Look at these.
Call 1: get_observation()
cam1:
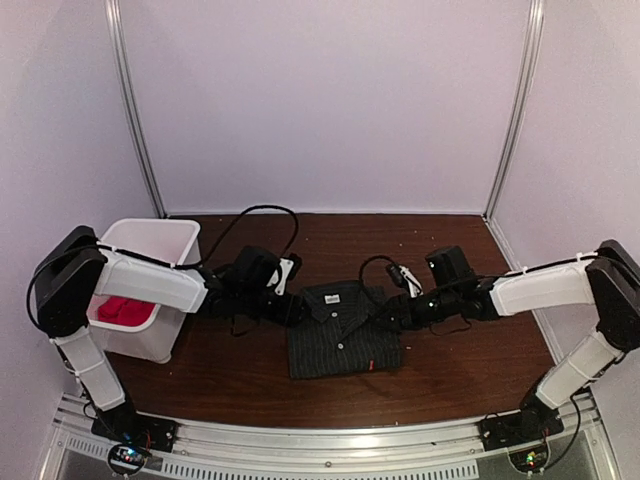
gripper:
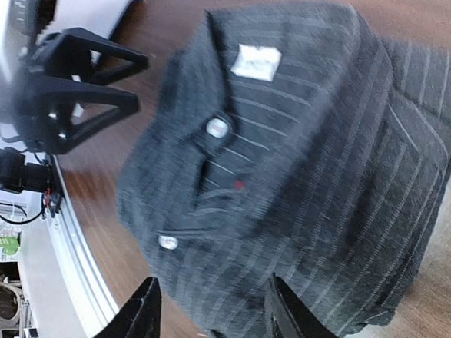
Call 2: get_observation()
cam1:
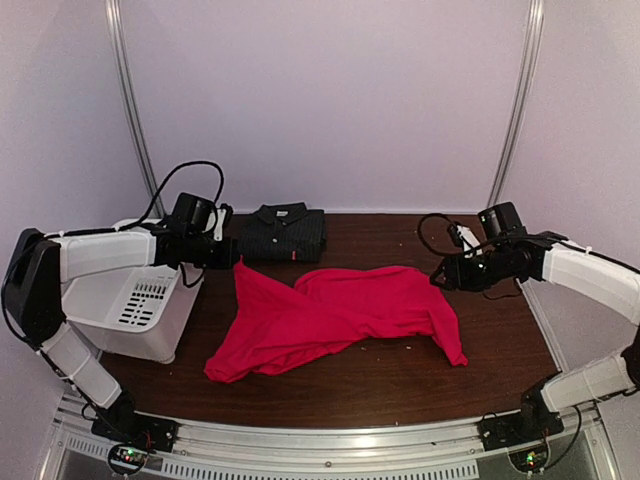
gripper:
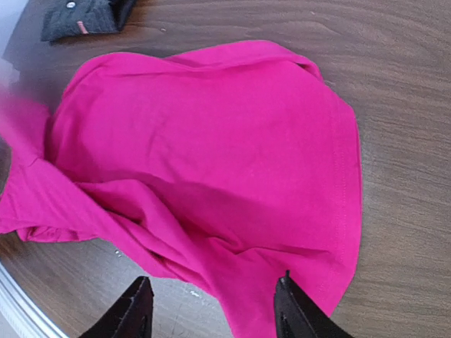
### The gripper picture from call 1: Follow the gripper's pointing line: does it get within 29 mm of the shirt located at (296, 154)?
No

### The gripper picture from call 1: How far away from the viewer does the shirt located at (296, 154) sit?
About 114 mm

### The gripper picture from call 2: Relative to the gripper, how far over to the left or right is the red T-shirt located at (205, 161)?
Left by 5 mm

